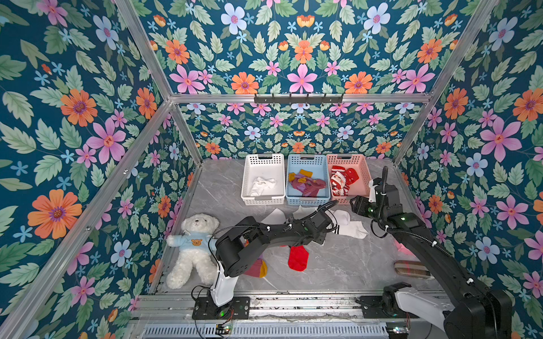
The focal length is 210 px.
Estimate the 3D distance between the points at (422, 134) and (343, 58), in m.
0.57
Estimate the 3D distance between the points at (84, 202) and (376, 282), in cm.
100.4
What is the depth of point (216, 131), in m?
1.10
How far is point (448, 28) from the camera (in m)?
0.76
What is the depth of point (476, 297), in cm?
40.2
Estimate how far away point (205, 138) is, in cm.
113.9
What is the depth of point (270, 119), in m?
1.06
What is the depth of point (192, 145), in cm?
114.9
